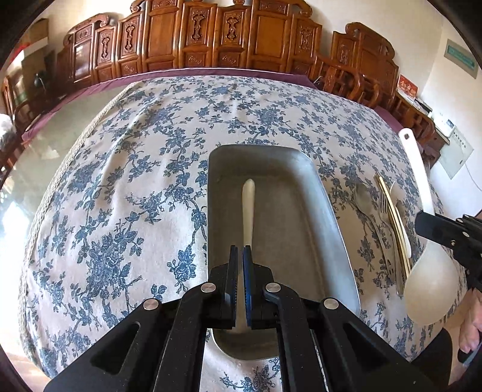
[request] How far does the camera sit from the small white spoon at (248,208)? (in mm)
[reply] It's roughly 212mm from the lens.
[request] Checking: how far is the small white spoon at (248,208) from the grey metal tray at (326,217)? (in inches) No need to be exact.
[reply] Straight line: 3in.
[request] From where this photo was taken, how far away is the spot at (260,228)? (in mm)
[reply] Roughly 206mm from the viewpoint.
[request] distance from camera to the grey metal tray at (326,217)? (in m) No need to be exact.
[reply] Looks like 0.18m.
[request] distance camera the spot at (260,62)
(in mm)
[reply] 935mm.
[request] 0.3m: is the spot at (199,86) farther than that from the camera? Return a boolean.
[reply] True
